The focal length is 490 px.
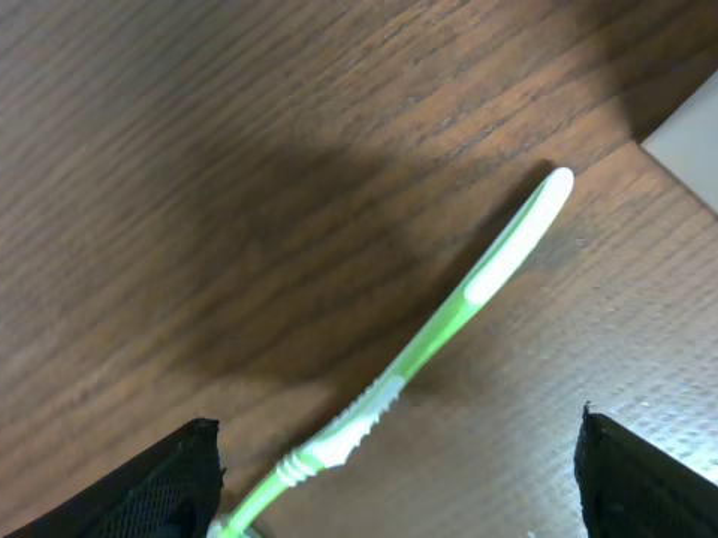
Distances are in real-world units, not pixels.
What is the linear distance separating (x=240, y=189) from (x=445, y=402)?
0.10m

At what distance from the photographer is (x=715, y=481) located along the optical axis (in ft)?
0.46

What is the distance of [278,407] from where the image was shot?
168 millimetres

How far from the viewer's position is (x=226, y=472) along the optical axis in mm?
171

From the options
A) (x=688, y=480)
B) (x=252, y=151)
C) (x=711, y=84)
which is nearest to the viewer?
(x=688, y=480)

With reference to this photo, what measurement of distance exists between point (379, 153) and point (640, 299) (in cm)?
9.6

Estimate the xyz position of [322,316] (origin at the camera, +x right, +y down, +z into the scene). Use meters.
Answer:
(-0.012, 0.016, 0.166)

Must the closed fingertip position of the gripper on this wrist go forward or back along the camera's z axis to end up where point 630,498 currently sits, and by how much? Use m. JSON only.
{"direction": "back", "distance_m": 0.022}

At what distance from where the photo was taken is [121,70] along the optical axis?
7.32 inches

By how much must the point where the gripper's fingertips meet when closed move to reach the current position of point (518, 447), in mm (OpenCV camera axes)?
(46, 23, 56)

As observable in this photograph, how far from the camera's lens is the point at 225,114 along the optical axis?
0.579 ft

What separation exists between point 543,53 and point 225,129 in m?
0.11

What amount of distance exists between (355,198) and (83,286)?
108mm

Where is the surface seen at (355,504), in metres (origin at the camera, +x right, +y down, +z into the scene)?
(-0.001, 0.078, 0.161)

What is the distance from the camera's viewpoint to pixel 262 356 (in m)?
0.17

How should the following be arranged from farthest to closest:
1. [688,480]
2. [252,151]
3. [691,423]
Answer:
[252,151] → [691,423] → [688,480]

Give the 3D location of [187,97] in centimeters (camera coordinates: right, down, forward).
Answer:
(-6.2, -6.2, 18.0)

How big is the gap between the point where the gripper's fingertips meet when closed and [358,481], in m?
0.08

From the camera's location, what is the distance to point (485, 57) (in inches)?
6.23

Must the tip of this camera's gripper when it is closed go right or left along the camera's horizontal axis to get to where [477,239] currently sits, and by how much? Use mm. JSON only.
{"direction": "right", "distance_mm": 34}

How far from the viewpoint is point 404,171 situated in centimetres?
16.2

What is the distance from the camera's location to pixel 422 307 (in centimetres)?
15.9

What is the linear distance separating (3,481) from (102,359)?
6.2 centimetres

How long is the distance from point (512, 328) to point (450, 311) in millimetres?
21

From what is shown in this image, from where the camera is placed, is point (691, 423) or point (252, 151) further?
point (252, 151)

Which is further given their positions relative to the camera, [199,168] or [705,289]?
[199,168]

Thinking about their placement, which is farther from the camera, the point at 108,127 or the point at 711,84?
the point at 108,127
